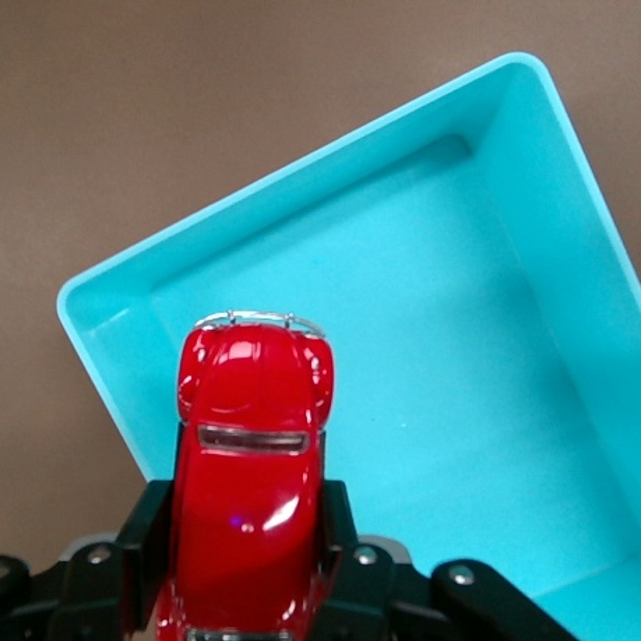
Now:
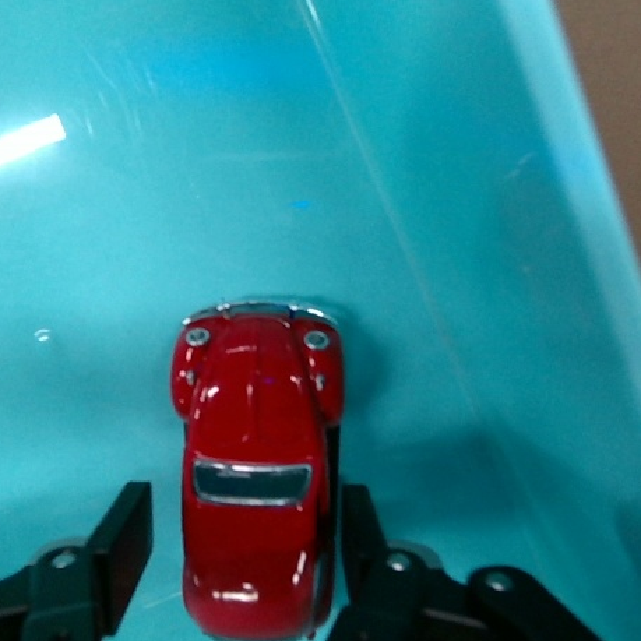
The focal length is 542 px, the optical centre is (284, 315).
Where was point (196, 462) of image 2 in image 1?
moved
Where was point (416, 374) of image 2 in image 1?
[578, 426]
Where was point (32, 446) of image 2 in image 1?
[389, 468]
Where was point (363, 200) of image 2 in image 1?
[553, 349]
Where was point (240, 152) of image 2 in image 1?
[500, 330]
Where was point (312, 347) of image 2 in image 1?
moved
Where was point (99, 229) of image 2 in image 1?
[434, 364]
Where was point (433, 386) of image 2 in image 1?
[586, 431]
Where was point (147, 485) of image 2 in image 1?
on the gripper
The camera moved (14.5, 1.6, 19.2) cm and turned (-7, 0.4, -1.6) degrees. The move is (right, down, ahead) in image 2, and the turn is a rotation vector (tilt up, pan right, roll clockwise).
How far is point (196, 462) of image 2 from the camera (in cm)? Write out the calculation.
Same point in image 1: it moved, so can't triangulate
Estimated depth: about 13.5 cm
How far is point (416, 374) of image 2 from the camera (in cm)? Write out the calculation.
Same point in image 1: (578, 426)
Lens distortion: small
Without the rotation = (578, 426) rotated by (7, -0.4, 1.6) degrees = (566, 366)
Disparity in x = 566 - 416 = 150 px
Pixels from centre = 566 - 284 = 282 px
Depth = (focal length * move right - pixels from centre * move ahead) / disparity = (542 * 14.5 - 282 * 19.2) / 150 = (7859 - 5414.4) / 150 = 2444.6 / 150 = 16.3 cm
